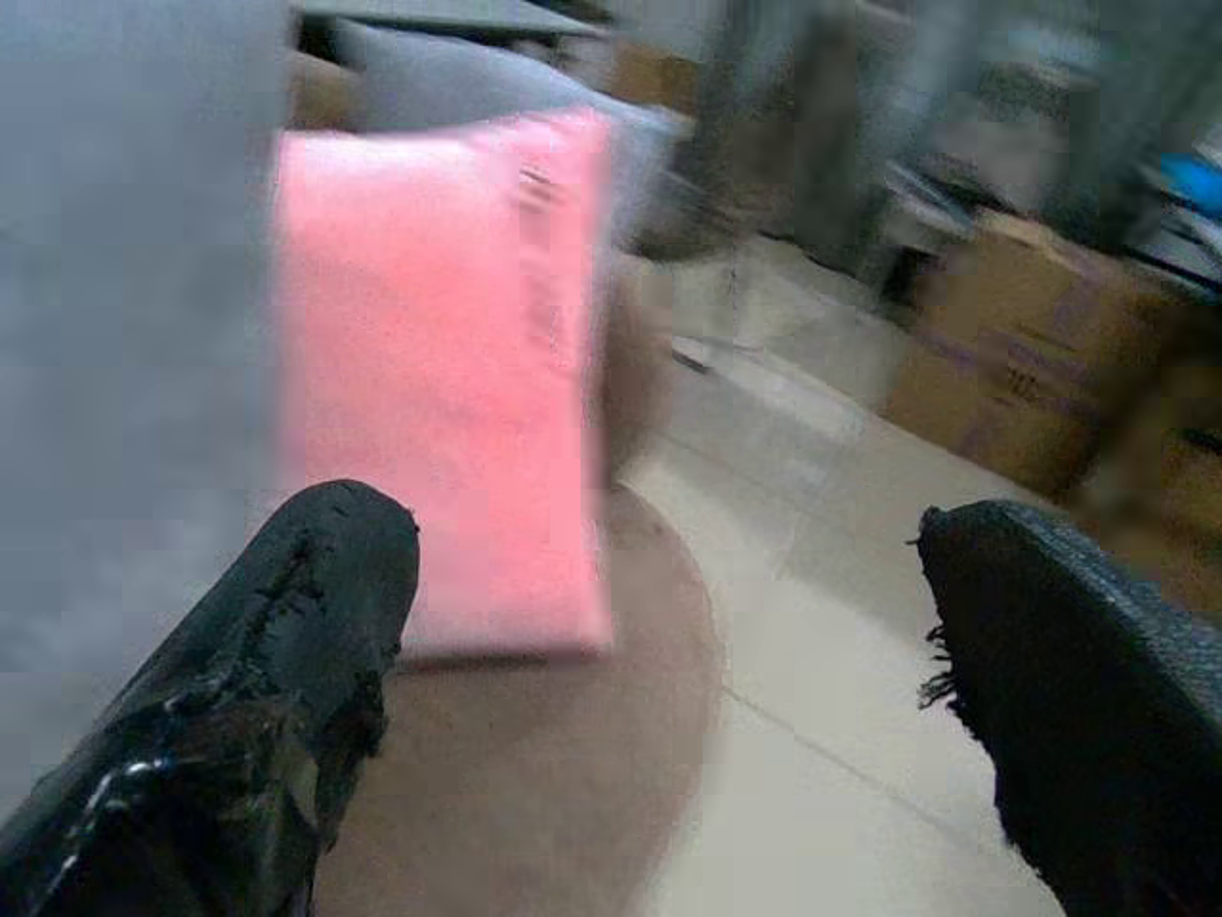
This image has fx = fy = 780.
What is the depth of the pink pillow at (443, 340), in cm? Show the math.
Actual span: about 35.3 cm
Edges: (442, 131), (446, 655)
Span in pixels = sqrt((446 - 442)^2 + (655 - 131)^2) = 524 px
Distance from the camera = focal length * actual span / span in pixels = 780 * 35.3 / 524 = 52.5 cm
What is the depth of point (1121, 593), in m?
0.070
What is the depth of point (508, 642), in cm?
54.8
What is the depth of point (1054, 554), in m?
0.077
